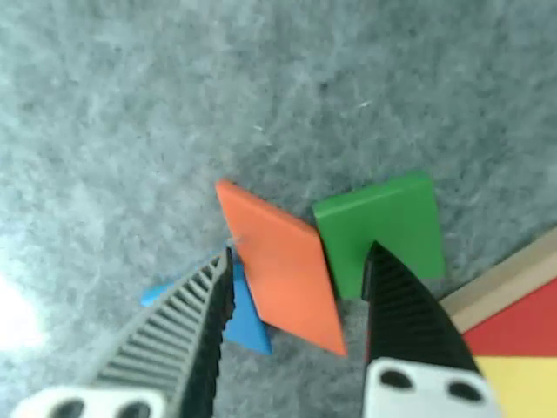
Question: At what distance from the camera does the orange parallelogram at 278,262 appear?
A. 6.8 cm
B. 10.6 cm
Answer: B.

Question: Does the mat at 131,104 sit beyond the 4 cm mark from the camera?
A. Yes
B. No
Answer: A.

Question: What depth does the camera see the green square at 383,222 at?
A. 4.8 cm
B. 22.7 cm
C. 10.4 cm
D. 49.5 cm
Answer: C.

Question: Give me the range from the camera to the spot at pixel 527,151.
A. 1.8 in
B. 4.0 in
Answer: B.

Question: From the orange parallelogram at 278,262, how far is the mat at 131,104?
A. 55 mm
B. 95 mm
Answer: A.

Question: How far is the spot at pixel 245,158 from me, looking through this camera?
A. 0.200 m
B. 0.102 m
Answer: B.

